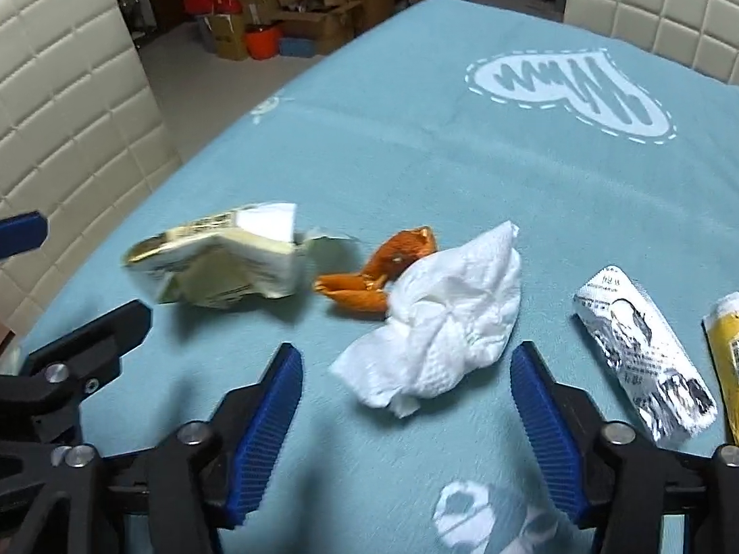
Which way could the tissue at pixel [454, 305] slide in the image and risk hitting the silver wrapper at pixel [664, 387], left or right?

right

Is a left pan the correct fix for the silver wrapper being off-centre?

no

